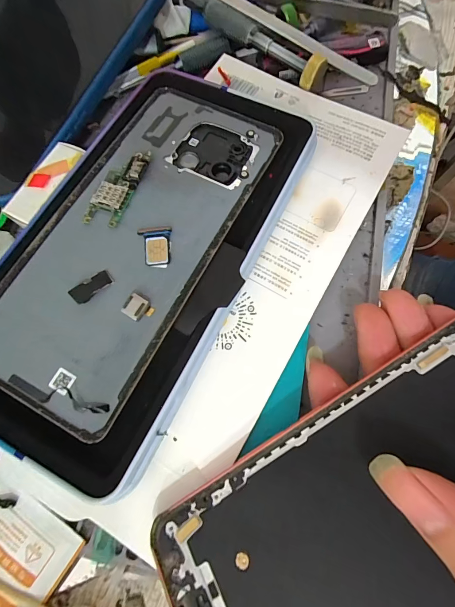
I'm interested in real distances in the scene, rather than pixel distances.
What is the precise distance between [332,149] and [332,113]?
0.026 metres

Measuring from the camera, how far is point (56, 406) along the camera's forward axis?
0.117 m

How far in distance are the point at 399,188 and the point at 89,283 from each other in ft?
0.554

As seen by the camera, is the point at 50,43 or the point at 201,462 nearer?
the point at 201,462

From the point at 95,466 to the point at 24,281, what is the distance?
0.082 metres

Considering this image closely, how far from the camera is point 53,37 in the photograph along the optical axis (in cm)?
86.8

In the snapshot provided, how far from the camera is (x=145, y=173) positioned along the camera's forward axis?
146mm

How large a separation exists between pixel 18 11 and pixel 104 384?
1.140 metres

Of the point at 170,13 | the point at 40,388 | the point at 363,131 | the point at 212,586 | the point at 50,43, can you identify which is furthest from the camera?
the point at 50,43

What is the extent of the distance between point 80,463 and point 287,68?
9.00 inches

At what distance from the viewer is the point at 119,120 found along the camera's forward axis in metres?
0.156

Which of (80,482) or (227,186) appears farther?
(227,186)

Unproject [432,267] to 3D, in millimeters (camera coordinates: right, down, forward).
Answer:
(277, -49, 413)

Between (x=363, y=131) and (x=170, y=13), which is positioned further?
(x=170, y=13)

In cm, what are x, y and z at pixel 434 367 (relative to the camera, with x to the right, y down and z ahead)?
(7.8, 2.4, 11.4)

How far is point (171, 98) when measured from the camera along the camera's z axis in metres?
0.162

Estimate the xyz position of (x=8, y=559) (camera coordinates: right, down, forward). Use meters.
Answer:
(-0.082, 0.095, 0.115)

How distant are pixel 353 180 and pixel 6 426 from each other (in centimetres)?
18.8

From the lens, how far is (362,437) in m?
0.107

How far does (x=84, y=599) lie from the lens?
0.118 metres

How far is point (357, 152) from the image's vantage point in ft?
0.536

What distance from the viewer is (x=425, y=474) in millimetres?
92

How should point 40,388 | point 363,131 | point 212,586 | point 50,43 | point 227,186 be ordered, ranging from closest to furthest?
1. point 212,586
2. point 40,388
3. point 227,186
4. point 363,131
5. point 50,43
